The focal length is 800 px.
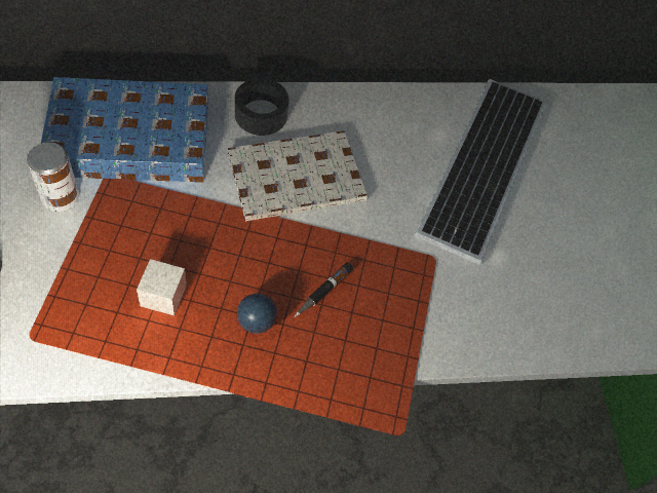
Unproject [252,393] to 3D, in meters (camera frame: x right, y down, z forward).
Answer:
(-0.123, 0.236, 1.283)

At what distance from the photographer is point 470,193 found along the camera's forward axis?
151.6 cm

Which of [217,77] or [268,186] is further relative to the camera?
[217,77]

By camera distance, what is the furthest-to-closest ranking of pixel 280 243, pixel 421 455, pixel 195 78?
pixel 421 455
pixel 195 78
pixel 280 243

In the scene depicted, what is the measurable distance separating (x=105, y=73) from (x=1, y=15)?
0.23 meters

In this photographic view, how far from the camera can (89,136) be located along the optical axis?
1.45 metres

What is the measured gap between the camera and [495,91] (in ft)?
5.44

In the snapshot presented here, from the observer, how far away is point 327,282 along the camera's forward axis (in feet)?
4.53

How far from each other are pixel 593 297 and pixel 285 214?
0.58 m

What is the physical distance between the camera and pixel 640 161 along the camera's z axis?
1.62 m

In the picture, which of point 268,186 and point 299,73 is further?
point 299,73

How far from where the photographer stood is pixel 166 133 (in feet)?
4.81

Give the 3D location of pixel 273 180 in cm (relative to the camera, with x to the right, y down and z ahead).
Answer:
(-10.2, -12.3, 148.5)

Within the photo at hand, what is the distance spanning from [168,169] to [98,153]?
127 millimetres

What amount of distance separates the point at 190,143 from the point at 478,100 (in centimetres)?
60.3

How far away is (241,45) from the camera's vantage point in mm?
1622

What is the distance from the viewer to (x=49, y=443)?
81.27 inches
